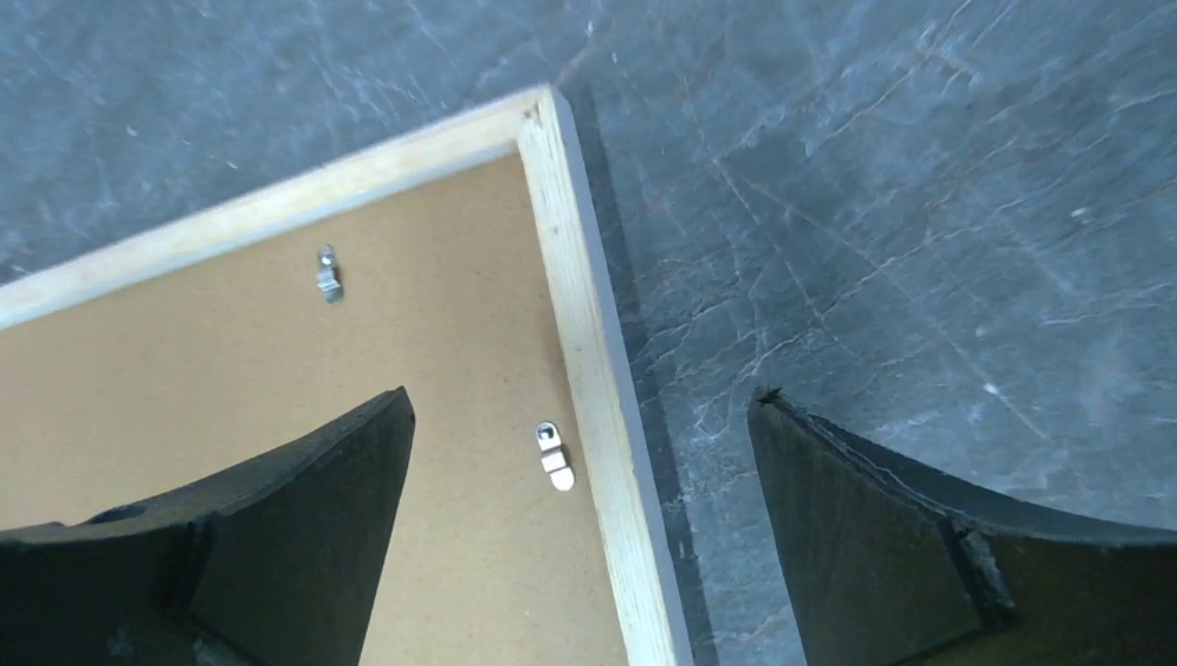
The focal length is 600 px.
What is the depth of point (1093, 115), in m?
0.164
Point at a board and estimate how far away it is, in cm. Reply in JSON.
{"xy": [178, 336], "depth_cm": 26.2}
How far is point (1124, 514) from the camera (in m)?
0.161
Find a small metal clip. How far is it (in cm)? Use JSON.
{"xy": [553, 458], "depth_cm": 20.3}
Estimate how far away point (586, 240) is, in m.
0.198
